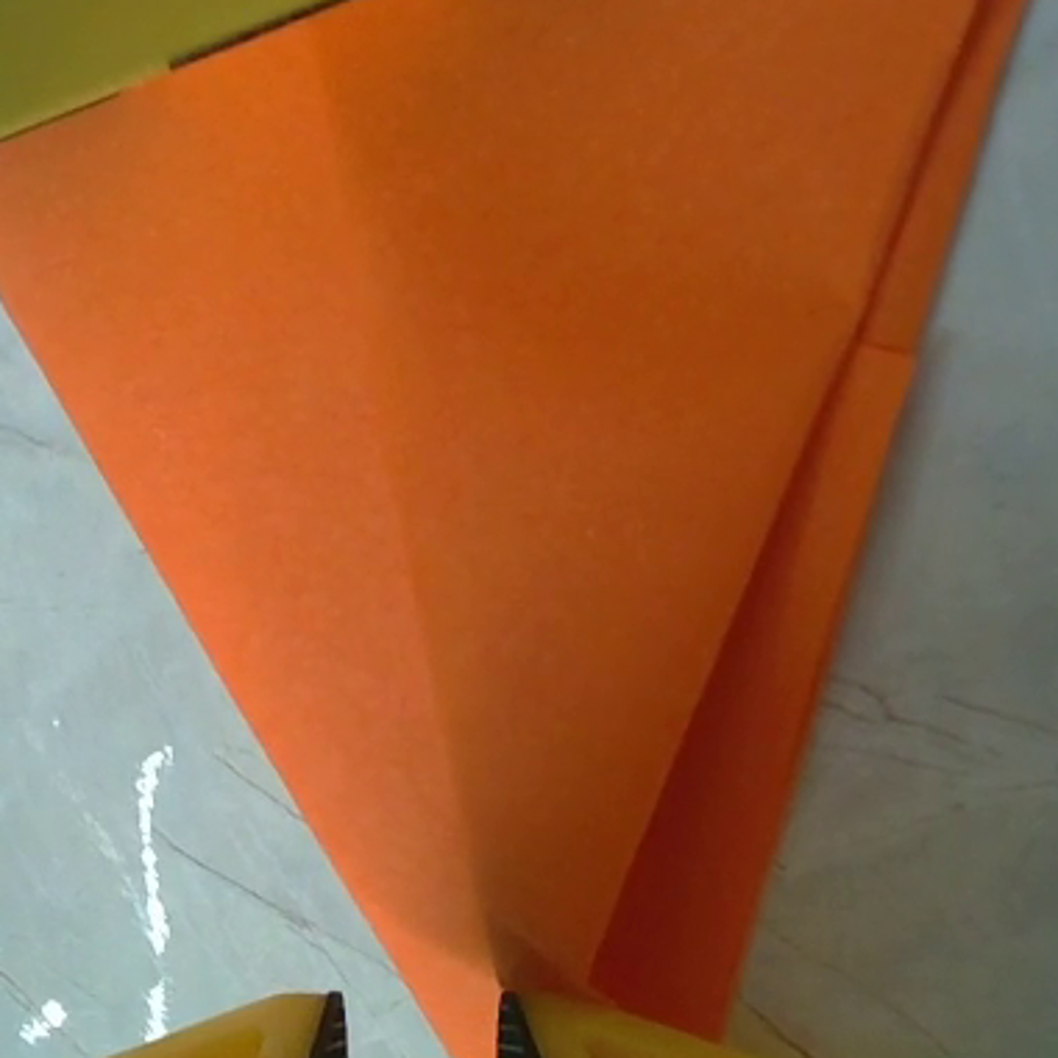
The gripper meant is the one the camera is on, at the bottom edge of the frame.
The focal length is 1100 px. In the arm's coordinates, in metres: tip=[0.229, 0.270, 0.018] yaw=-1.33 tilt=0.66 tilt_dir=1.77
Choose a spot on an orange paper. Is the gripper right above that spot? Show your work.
Orange paper: at (471, 318)
Going straight down, the gripper lands at: (491, 981)
Gap right in the picture: about -0.002 m
Gap up in the picture: about 0.059 m
Picture right, in the arm's axes = (cos(yaw), sin(yaw)) = (cos(-1.33), sin(-1.33)) = (0.238, -0.971)
Picture up, in the arm's axes = (-sin(yaw), cos(yaw)) = (0.971, 0.238)
Move = gap right * picture right + gap up * picture up = -0.002 * (0.238, -0.971) + 0.059 * (0.971, 0.238) = (0.057, 0.016) m
New position = tip + move = (0.229, 0.270) + (0.057, 0.016) = (0.286, 0.286) m
Distance to move = sqrt(0.057^2 + 0.016^2) = 0.059 m
Lined up (within 0.02 m)? 0.059 >= 0.02, so no
